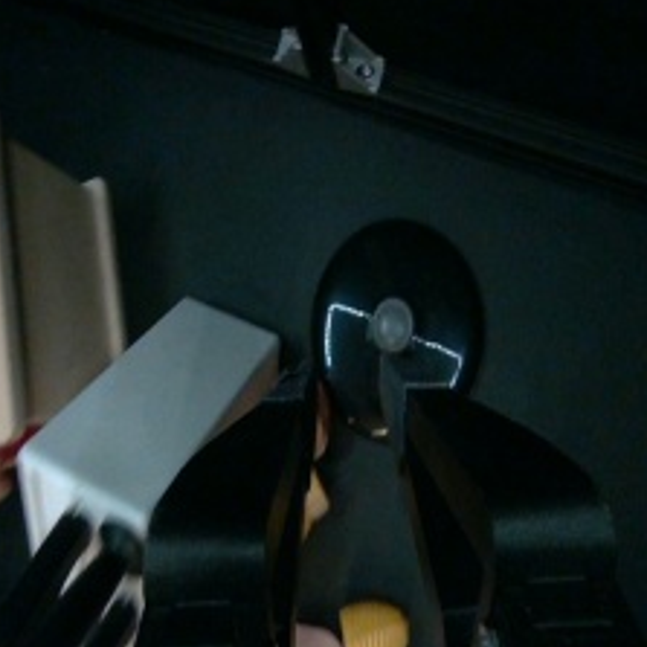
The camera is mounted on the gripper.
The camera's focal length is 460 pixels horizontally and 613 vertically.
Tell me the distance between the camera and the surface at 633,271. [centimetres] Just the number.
27.3
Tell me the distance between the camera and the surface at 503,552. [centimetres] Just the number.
7.0
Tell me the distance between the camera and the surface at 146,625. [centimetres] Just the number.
6.9
